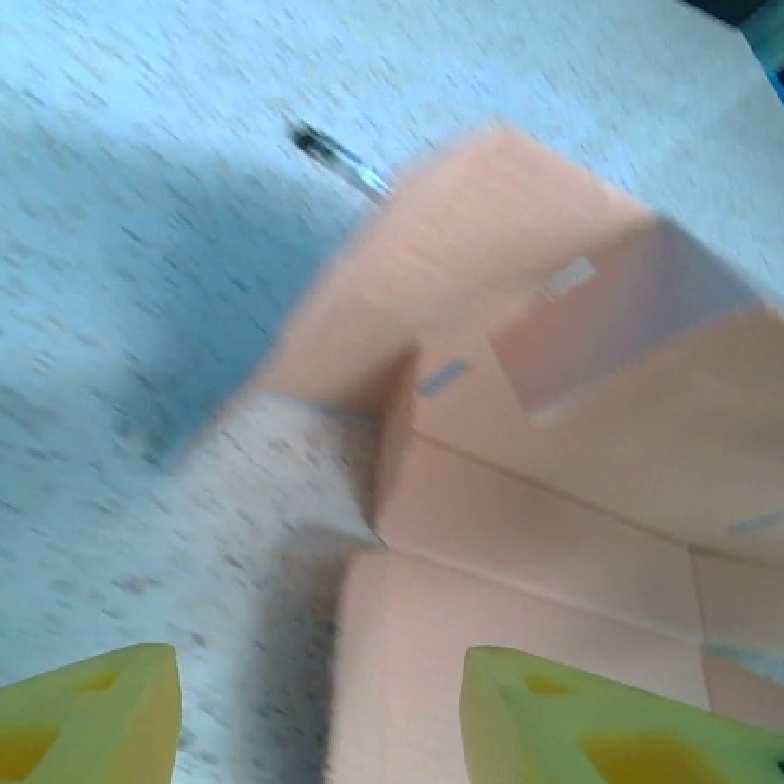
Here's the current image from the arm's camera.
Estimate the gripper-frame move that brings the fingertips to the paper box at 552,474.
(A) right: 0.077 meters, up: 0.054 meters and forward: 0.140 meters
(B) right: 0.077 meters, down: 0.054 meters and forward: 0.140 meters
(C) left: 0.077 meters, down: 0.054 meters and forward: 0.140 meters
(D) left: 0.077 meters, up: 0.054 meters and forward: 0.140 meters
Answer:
B
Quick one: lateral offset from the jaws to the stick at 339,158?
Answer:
right: 0.005 meters
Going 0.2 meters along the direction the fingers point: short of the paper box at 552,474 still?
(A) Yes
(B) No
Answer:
B
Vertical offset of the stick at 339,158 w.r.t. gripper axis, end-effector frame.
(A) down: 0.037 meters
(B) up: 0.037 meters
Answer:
B
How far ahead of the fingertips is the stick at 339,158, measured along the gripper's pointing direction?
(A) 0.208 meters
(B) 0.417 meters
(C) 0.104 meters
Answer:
A
